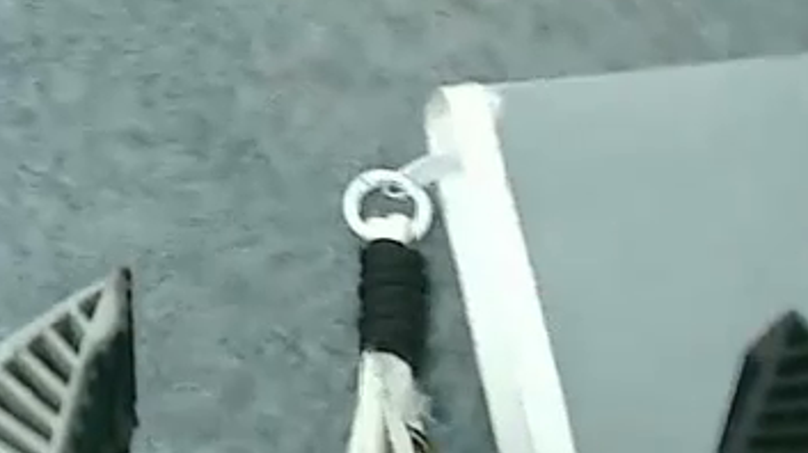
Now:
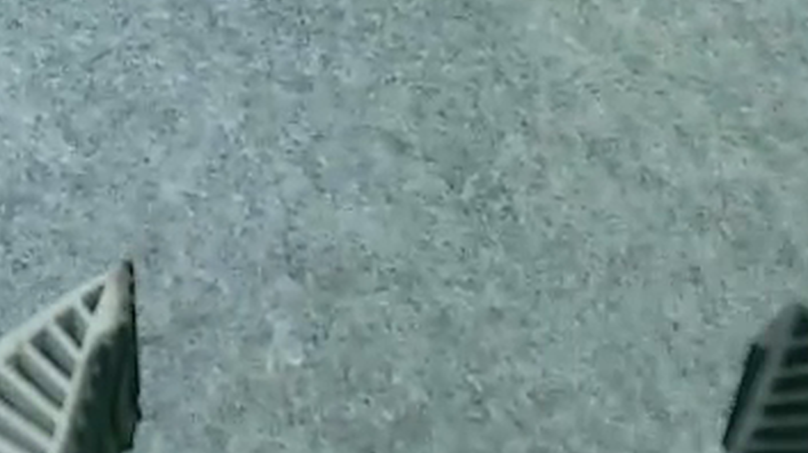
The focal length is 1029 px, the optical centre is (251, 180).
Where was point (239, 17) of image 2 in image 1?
out of view
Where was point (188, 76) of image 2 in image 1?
out of view
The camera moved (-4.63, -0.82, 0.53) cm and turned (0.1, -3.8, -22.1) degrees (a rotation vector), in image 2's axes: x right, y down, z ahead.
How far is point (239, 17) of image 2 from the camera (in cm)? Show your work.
Same point in image 1: out of view, so can't triangulate
Depth by eye ≈ 28.8 cm
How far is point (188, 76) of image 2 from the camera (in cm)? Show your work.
Same point in image 1: out of view, so can't triangulate
Depth by eye ≈ 27.9 cm
